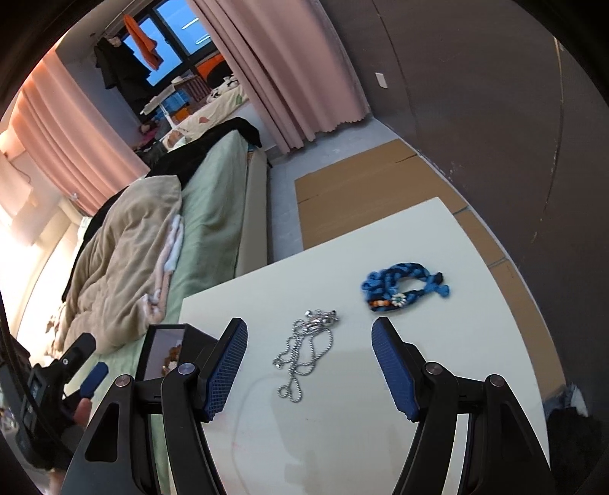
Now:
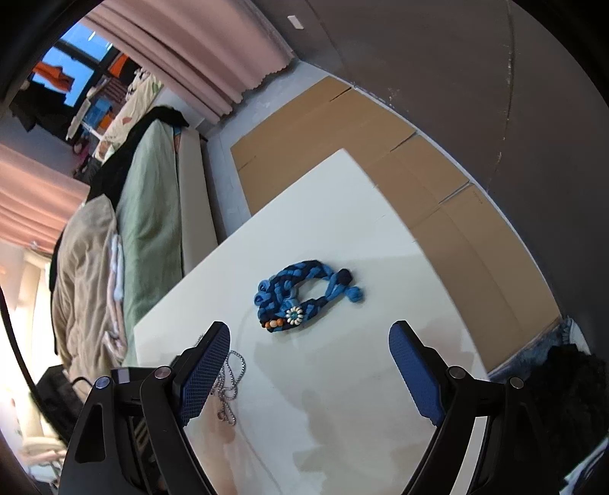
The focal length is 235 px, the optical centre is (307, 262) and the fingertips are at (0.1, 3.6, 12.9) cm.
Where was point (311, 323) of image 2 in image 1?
[408, 308]
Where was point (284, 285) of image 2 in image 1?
[395, 276]
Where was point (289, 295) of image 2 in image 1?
[395, 285]
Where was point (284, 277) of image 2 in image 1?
[395, 270]
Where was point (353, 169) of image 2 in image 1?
[445, 213]
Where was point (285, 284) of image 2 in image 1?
[395, 275]
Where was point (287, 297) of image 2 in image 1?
[392, 286]
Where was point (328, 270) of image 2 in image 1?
[426, 272]
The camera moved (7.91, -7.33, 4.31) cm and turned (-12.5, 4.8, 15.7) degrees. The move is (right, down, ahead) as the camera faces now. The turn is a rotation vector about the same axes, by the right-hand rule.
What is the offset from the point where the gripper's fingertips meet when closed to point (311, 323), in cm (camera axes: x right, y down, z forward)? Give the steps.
Match in image 1: (408, 308)
Lens distortion: small
Without the rotation = (408, 308) rotated by (12.5, -4.8, -15.7) degrees = (386, 231)
Disparity in y = 231 - 323 = -92 px
Pixels from centre = 231 - 262 = -31 px
Depth = (focal length · move down - pixels from centre · move ahead) / disparity = (235 · (-7.33) - (-31) · 4.31) / (-92) = (-1722.55 - (-133.61)) / (-92) = -1588.94 / (-92) = 17.3 cm
Right of the camera = (x - centre x) · depth / focal length = (311 - 307) · 17.3 / 235 = 0.3 cm
Down from the camera = (y - centre y) · depth / focal length = (323 - 262) · 17.3 / 235 = 4.5 cm
From the fingertips = (right, down, depth) - fingertips = (0.3, 4.5, 17.3) - (0.1, 3.6, 12.9) = (0.2, 0.9, 4.4) cm
Is that point where the fingertips would close? no
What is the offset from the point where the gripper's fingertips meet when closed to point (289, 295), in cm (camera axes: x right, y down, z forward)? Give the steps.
Match in image 1: (395, 285)
Lens distortion: small
Without the rotation = (395, 285) rotated by (12.5, -4.8, -15.7) degrees = (370, 212)
Disparity in y = 212 - 295 = -83 px
Pixels from centre = 212 - 262 = -50 px
Depth = (focal length · move down - pixels from centre · move ahead) / disparity = (235 · (-7.33) - (-50) · 4.31) / (-83) = (-1722.55 - (-215.5)) / (-83) = -1507.05 / (-83) = 18.2 cm
Right of the camera = (x - centre x) · depth / focal length = (289 - 307) · 18.2 / 235 = -1.4 cm
Down from the camera = (y - centre y) · depth / focal length = (295 - 262) · 18.2 / 235 = 2.6 cm
From the fingertips = (right, down, depth) - fingertips = (-1.4, 2.6, 18.2) - (0.1, 3.6, 12.9) = (-1.5, -1.0, 5.3) cm
Is that point where the fingertips would close? no
